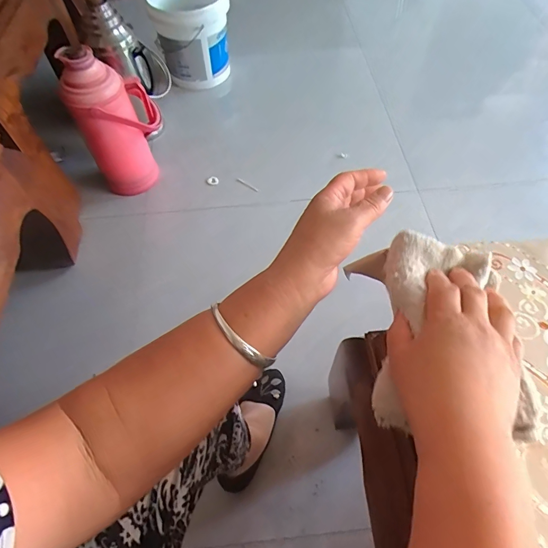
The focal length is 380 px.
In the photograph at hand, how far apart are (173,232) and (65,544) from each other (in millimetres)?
890

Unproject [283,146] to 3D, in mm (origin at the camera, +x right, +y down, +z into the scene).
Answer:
(43, -558, 1650)

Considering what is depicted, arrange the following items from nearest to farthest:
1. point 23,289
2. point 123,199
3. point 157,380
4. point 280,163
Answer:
point 157,380 < point 23,289 < point 123,199 < point 280,163

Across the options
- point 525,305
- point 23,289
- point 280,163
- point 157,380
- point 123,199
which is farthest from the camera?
point 280,163

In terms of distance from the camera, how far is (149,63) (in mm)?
1044

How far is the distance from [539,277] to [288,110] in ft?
4.652

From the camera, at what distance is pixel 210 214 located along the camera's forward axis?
3.521ft

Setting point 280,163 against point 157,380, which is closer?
point 157,380

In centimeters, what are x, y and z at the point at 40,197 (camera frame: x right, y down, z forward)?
(-47.6, -15.5, 76.8)

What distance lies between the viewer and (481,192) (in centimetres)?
120.0

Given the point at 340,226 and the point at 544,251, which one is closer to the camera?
the point at 340,226

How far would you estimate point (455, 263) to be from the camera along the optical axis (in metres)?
0.337

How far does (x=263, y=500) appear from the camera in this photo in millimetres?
713

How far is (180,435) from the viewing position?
0.282m

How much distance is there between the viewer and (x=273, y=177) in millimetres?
1701

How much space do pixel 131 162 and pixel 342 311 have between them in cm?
65.7

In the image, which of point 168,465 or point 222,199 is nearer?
point 168,465

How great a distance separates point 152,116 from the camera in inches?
40.68

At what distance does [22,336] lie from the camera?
2.785 ft

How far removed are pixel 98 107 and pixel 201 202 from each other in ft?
1.116

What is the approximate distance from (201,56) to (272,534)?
133.2 centimetres

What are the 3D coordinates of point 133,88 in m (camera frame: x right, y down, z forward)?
(-0.343, -0.454, 0.921)

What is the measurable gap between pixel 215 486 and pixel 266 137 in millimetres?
1326
